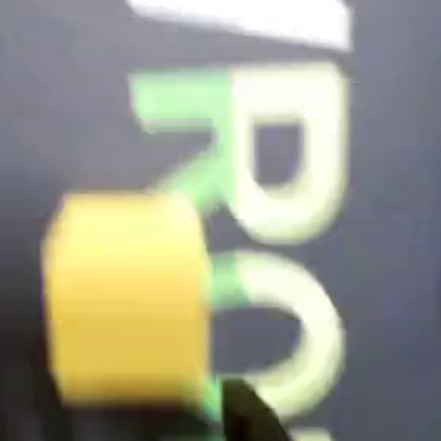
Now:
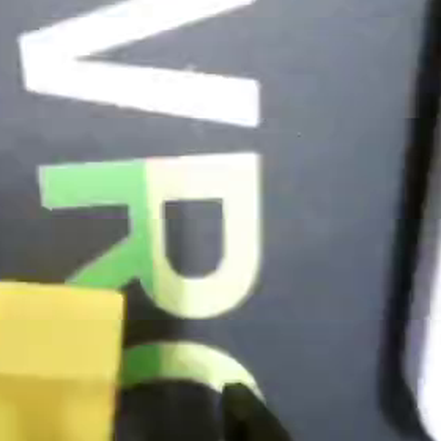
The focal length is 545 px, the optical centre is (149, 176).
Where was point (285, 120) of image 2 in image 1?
[368, 42]
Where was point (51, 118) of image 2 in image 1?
[147, 32]
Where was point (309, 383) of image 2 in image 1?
[381, 303]
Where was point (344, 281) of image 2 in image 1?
[418, 198]
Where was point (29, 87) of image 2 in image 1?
out of view
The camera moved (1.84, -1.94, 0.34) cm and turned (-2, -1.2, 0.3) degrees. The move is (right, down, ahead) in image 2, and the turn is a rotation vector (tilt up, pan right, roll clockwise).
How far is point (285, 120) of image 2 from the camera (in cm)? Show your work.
Match in image 1: (368, 42)
Lens distortion: small
Without the rotation = (368, 42) rotated by (2, 1.2, -0.3) degrees = (383, 19)
Disparity in y = 19 - 120 = -101 px
Pixels from centre = 19 - 176 = -157 px
Depth = (focal length * move down - pixels from centre * move ahead) / disparity = (545 * (-1.94) - (-157) * 0.34) / (-101) = (-1057.3 - (-53.38)) / (-101) = -1003.92 / (-101) = 9.9 cm
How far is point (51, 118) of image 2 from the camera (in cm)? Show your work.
Match in image 1: (147, 32)
Lens distortion: small
Without the rotation = (147, 32) rotated by (2, 1.2, -0.3) degrees = (158, 11)
Disparity in x = 158 - 51 = 107 px
Pixels from centre = 158 - 149 = 9 px
Depth = (focal length * move right - pixels from centre * move ahead) / disparity = (545 * 1.84 - 9 * 0.34) / 107 = (1002.8 - 3.06) / 107 = 999.74 / 107 = 9.3 cm
